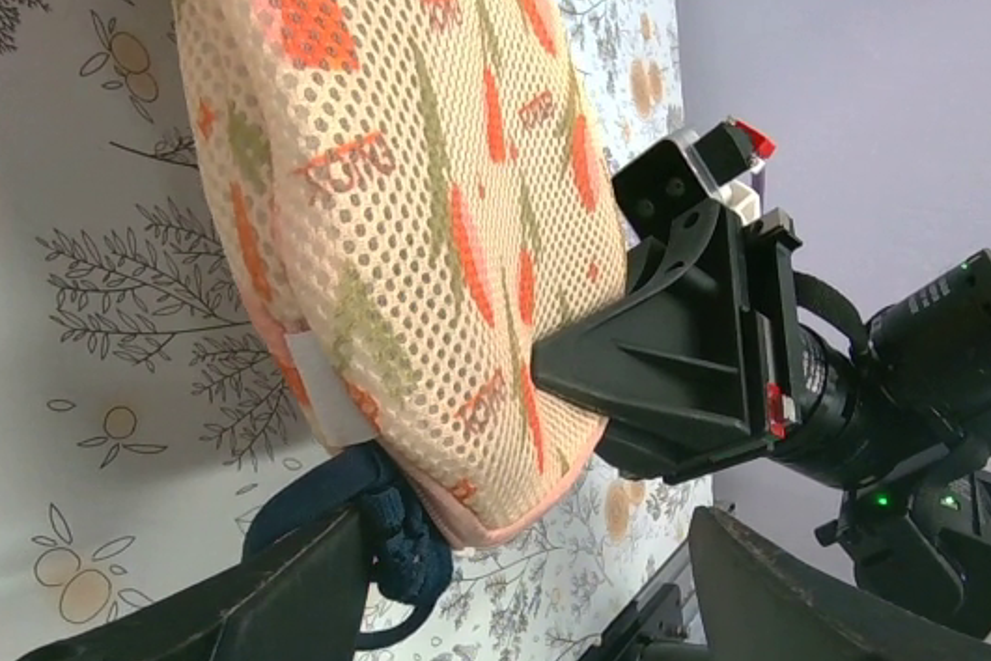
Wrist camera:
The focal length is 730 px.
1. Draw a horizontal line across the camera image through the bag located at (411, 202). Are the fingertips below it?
yes
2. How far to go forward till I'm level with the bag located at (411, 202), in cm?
3.6 cm
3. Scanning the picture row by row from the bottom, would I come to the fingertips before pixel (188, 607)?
no
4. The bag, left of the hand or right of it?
left
